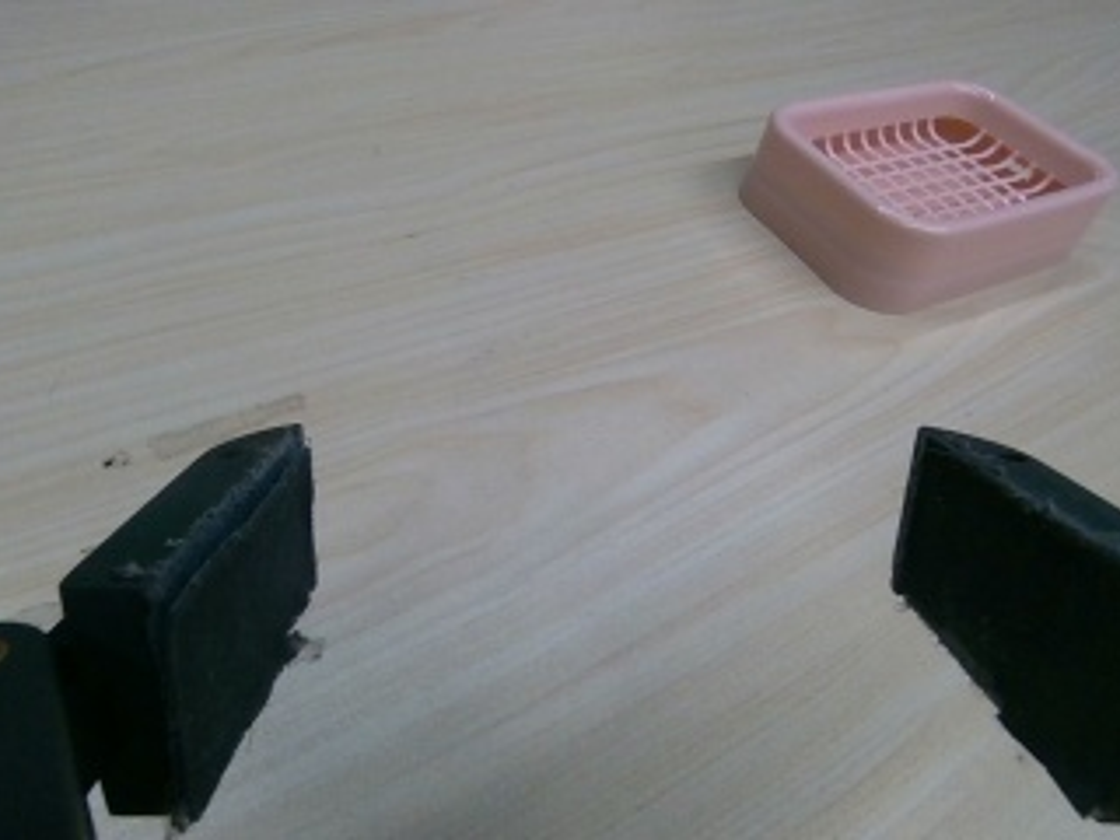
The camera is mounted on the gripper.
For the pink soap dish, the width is 0.131 metres.
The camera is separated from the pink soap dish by 0.288 metres.
